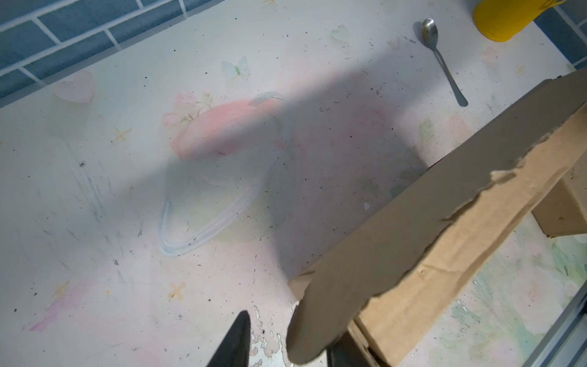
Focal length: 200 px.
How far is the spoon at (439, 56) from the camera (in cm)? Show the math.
Physical size ≈ 15.7 cm
Opposite edges: (424, 20), (459, 104)
Size in pixels = √((459 - 424)² + (104 - 20)²) = 91 px
Distance = focal length · physical size / size in pixels = 200 · 15.7 / 91 = 34.5 cm
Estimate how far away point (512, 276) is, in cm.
32.1
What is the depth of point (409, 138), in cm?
34.5
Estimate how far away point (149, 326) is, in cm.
25.7
